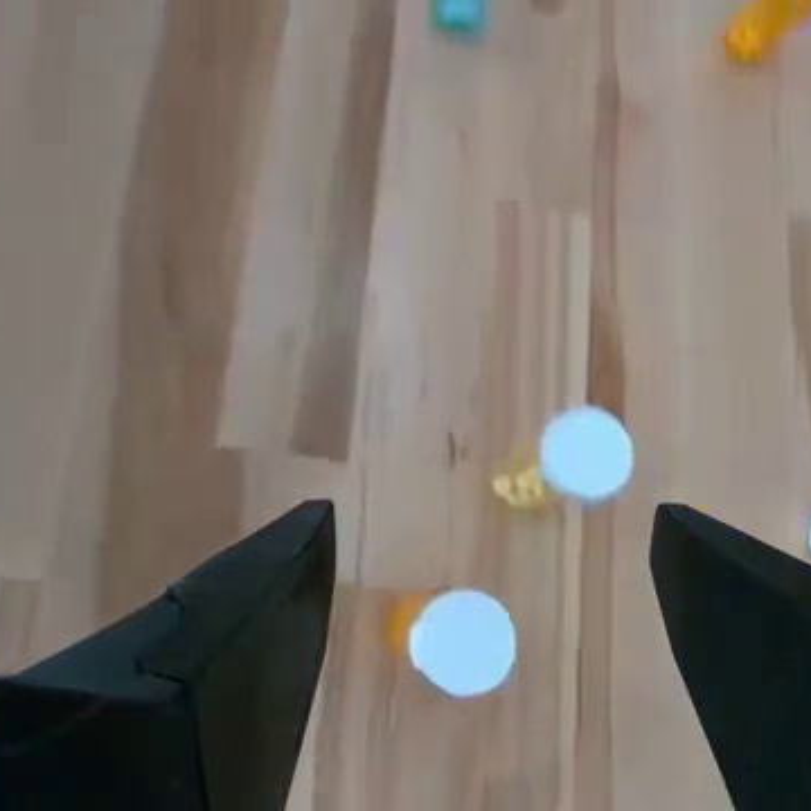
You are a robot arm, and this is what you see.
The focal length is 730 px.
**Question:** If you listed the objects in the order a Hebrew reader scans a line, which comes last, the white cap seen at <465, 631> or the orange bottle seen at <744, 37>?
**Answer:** The white cap.

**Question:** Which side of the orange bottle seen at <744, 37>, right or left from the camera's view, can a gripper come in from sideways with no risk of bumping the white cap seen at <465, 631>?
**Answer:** Right.

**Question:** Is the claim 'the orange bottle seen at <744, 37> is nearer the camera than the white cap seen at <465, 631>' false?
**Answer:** Yes.

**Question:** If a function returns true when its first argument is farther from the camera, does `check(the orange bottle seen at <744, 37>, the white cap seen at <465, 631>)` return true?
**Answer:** Yes.

